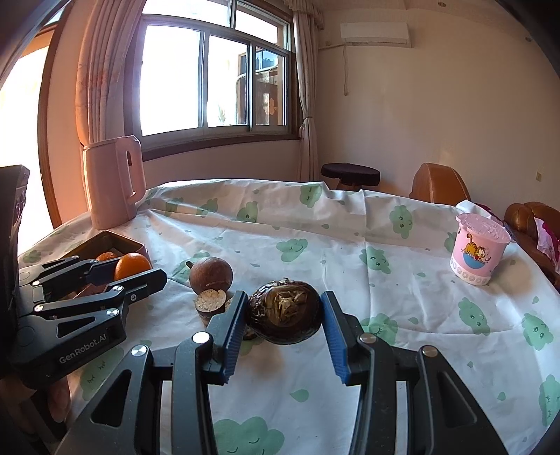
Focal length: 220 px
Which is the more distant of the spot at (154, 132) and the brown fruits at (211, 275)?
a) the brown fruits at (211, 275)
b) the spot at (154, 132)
b
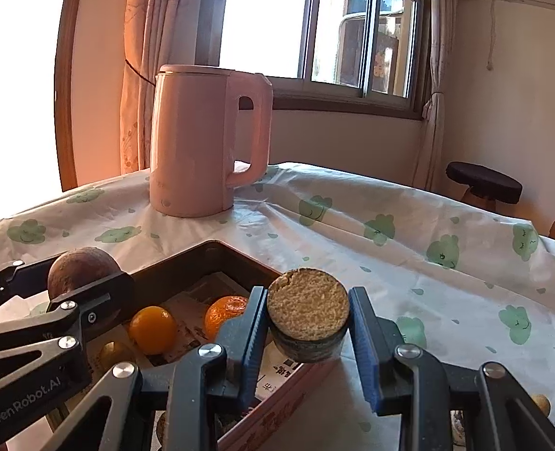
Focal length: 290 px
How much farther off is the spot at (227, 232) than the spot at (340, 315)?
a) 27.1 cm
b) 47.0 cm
a
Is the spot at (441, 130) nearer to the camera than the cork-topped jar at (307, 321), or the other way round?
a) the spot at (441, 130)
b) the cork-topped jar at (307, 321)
b
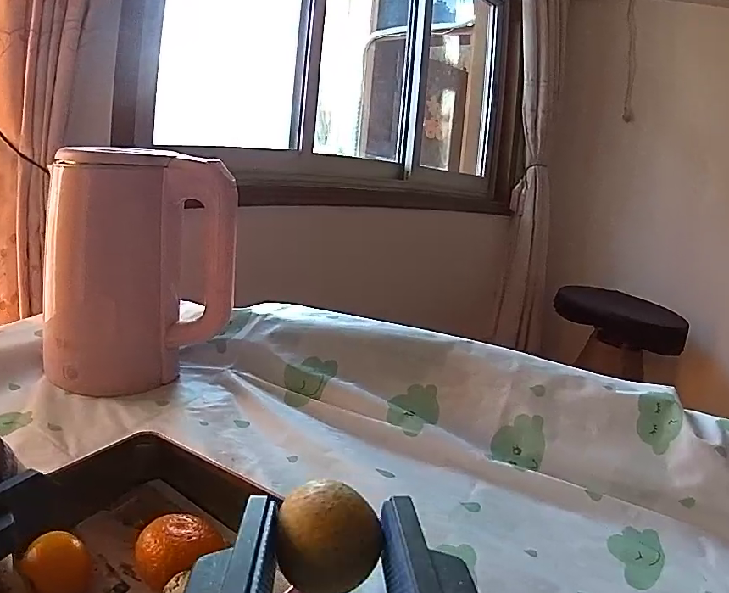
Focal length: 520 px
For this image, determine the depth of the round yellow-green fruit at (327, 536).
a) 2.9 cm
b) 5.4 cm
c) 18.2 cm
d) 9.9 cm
d
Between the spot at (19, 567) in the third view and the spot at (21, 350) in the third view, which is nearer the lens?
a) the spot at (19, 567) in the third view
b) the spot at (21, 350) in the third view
a
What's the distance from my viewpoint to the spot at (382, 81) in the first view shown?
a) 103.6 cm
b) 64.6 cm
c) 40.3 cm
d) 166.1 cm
d
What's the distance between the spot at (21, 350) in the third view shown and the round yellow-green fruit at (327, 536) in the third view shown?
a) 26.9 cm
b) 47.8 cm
b
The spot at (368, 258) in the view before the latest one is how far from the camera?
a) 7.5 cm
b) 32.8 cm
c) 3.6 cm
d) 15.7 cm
b
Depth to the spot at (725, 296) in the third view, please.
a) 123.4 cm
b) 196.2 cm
b
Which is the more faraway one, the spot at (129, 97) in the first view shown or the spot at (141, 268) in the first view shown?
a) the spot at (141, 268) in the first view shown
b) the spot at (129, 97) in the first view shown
b
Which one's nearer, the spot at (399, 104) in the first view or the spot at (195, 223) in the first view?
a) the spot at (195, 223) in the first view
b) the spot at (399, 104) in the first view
a
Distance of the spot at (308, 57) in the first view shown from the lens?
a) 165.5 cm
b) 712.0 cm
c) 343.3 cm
a
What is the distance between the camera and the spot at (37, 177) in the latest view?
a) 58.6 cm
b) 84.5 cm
b
